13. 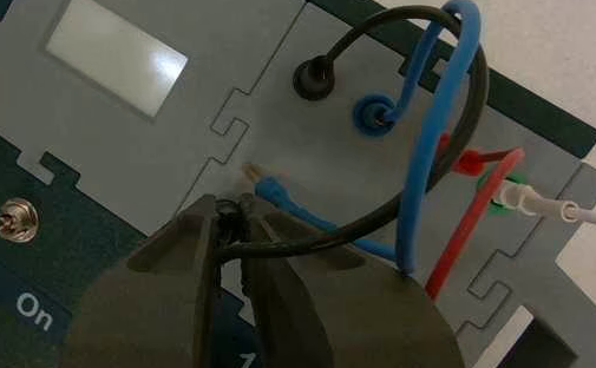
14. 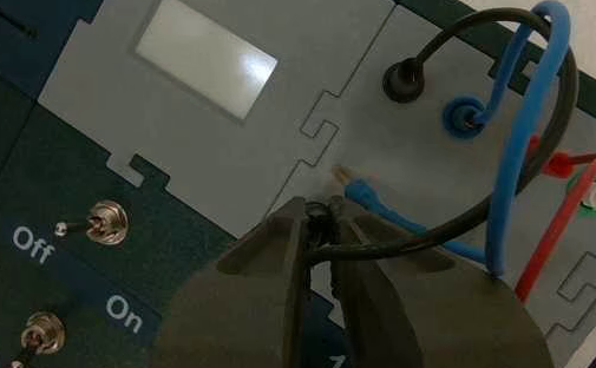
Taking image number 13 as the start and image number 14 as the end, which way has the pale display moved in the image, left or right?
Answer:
right
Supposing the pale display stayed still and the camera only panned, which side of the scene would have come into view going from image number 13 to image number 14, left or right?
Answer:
left
